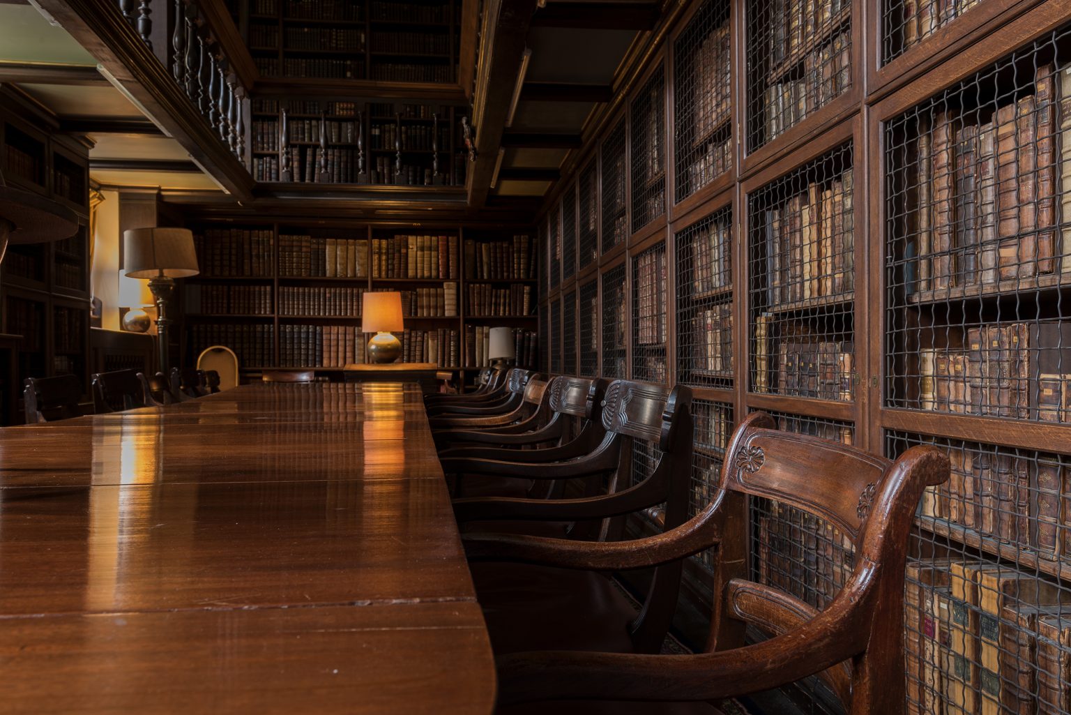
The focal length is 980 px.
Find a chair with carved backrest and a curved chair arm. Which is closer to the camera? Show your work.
Chair with carved backrest: pixel (615, 499), depth ≈ 180.6 cm
Curved chair arm: pixel (689, 671), depth ≈ 124.4 cm
Comparison: 124.4 < 180.6
Answer: curved chair arm
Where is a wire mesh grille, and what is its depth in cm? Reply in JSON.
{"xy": [804, 282], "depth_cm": 270.4}
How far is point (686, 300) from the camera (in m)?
3.667
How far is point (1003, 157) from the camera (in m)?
1.999
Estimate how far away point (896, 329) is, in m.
2.255
